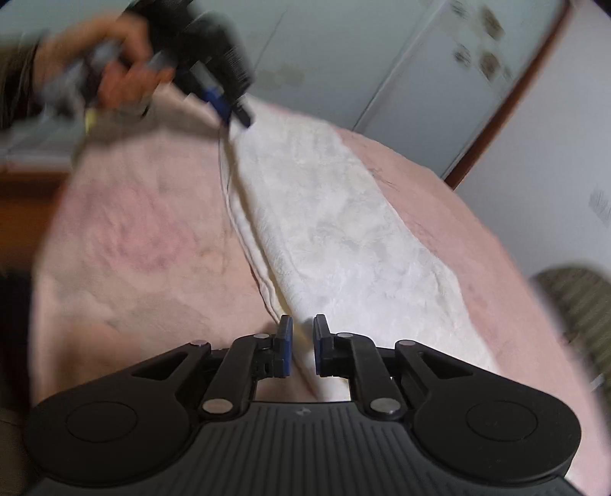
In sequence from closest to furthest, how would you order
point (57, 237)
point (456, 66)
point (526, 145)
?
point (57, 237) < point (456, 66) < point (526, 145)

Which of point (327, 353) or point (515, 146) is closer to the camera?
point (327, 353)

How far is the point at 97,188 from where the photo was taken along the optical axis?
0.597ft

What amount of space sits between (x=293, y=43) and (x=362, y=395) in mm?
976

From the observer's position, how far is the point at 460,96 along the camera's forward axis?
42.40 inches

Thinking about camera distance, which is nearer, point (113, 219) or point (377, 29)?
point (113, 219)

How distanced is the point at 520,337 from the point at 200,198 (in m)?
0.574

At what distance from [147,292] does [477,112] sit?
1.664 meters

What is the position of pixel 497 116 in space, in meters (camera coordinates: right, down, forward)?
(1.136, -0.802, 1.228)

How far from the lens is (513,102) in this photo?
115.1cm

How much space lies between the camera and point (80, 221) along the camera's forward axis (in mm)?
156

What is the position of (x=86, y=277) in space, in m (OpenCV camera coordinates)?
(-0.130, 0.014, 0.136)

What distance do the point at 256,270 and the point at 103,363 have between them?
127 millimetres

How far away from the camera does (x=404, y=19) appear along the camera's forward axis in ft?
2.406

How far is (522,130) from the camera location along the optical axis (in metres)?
1.131

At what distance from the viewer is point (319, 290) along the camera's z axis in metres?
0.196

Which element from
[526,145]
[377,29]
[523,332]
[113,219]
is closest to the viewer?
[113,219]

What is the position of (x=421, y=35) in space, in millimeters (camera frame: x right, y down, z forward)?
(467, -853, 794)

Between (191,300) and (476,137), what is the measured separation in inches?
68.51

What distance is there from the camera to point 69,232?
0.477 ft

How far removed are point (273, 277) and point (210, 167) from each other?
14.2 cm

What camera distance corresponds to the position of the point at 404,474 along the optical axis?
0.117 feet
